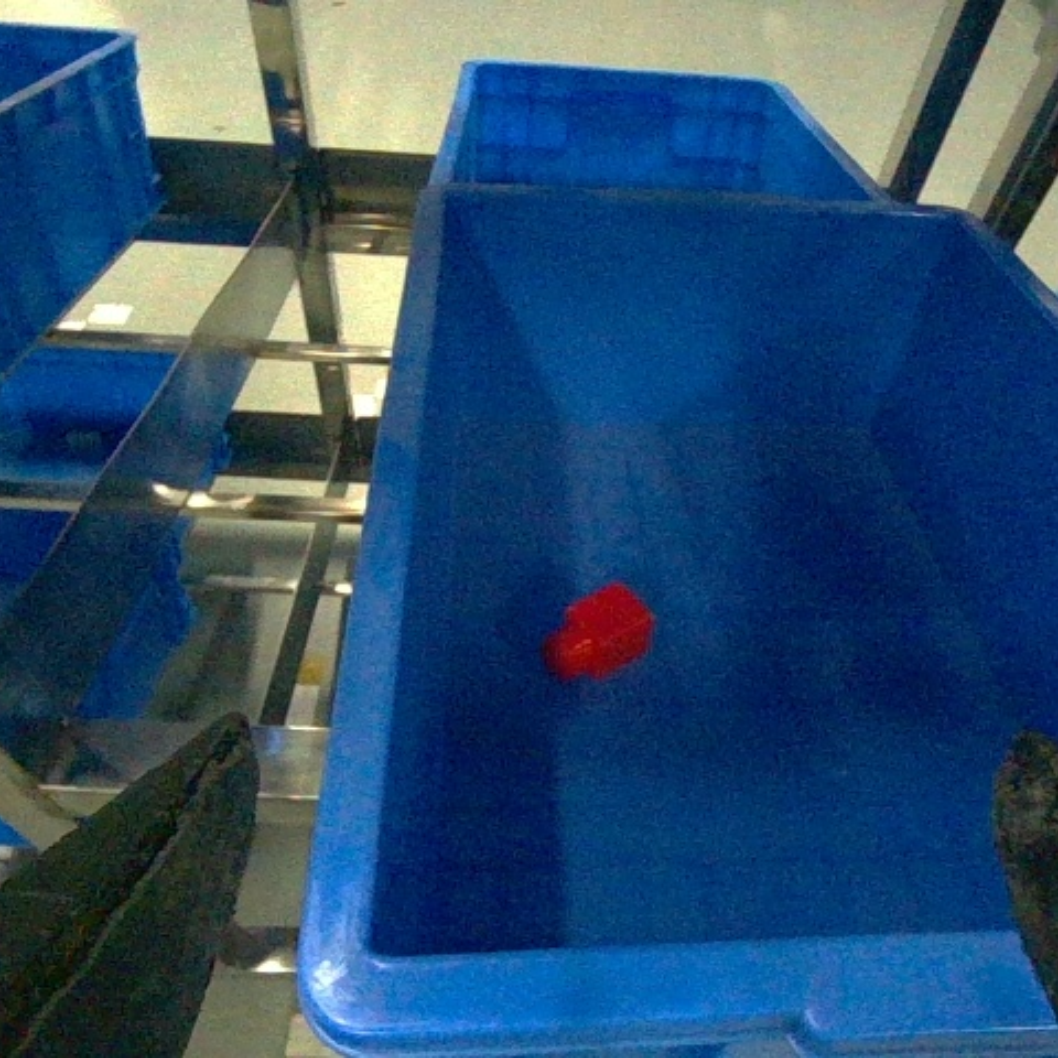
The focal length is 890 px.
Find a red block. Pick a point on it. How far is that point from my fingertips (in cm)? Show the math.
Where the fingertips would meet: at (621, 748), depth ≈ 10.1 cm
Red block: at (600, 635), depth ≈ 46.4 cm
Ahead = object depth - fingertip depth = 46.4 - 10.1 = 36.3 cm
Right of the fingertips ≈ 2.1 cm
Down from the fingertips ≈ 2.3 cm
Distance = √(ahead² + right² + down²) = √(36.3² + 2.1² + 2.3²) = 36.4 cm
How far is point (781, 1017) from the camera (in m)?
0.199
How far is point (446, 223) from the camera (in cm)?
54.2
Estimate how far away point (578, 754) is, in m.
0.448
